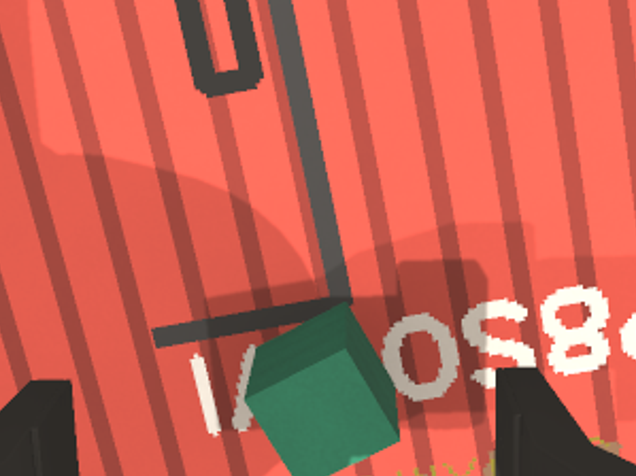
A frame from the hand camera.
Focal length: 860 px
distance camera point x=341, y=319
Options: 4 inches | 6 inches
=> 6 inches
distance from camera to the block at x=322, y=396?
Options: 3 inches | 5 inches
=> 5 inches
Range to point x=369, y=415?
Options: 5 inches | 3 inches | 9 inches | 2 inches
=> 5 inches
